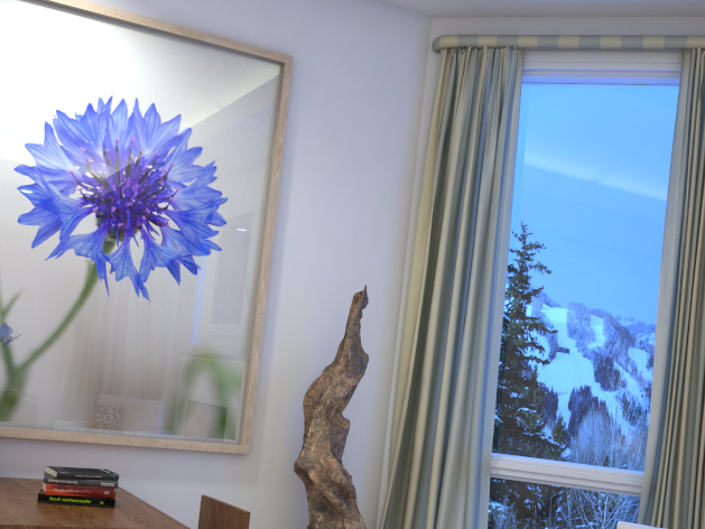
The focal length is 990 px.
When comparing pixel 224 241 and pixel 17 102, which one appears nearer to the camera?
pixel 17 102

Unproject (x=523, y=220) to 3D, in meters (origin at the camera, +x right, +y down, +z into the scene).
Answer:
(0.66, -0.17, 3.89)

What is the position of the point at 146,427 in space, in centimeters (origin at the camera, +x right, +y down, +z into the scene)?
(-72, 57, 340)

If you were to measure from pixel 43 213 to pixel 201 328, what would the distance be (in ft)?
2.17

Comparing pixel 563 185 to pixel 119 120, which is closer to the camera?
pixel 119 120

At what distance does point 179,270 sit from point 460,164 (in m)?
1.15

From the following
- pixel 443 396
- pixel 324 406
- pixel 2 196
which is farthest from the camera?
pixel 443 396

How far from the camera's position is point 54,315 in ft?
10.8

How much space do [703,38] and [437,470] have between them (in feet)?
5.98

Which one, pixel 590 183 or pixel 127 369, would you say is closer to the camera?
pixel 127 369

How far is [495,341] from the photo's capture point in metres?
3.76

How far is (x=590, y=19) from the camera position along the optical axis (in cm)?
386

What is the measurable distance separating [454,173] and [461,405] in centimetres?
88

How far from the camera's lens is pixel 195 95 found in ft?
11.7

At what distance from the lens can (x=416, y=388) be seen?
12.5ft

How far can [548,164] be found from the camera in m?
3.89

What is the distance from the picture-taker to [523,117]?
3.95 m

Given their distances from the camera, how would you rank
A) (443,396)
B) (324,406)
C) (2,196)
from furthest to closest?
(443,396) > (324,406) > (2,196)

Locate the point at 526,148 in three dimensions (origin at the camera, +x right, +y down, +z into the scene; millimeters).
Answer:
(675, -446, 3930)

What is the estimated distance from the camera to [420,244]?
152 inches

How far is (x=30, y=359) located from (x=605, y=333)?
207 cm

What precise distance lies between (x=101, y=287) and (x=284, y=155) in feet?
2.76

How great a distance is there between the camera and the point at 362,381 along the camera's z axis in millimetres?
3805
